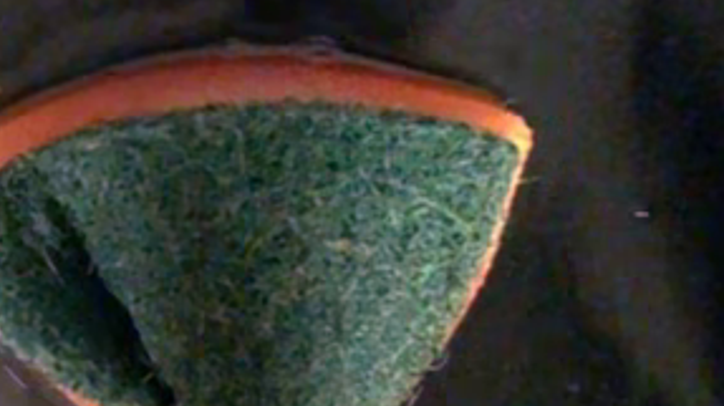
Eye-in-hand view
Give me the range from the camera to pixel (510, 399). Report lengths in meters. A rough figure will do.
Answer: 0.10 m
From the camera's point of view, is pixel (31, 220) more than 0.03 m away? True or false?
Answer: true
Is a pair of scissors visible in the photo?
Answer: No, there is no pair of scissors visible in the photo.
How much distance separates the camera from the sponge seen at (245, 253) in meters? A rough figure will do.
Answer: 0.08 m
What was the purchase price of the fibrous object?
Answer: The price cannot be determined from the photo.
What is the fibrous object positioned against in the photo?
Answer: A dark background
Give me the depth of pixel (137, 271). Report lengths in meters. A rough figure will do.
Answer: 0.08 m
